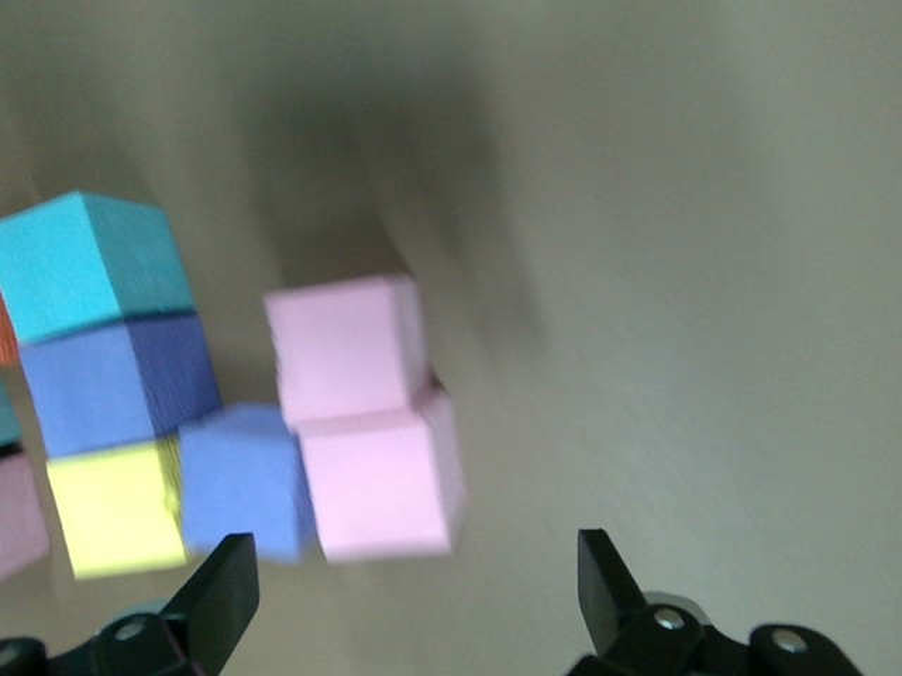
Q: For the fingers to point straight at the pink block located at (348, 338), how much horizontal and vertical travel is needed? I need it in meters. Reply in plain English.
A: 0.035 m to the left and 0.051 m up to line up with the pink block located at (348, 338).
Q: Tell me which way, left or right, the TCP should go for the purple block located at (23, 528). Tell me briefly.
A: Left!
Q: How big is the sideways gap from the hand to the yellow cube, and which way? I need it in meters. Tell me briefly.
A: From here, 0.155 m to the left.
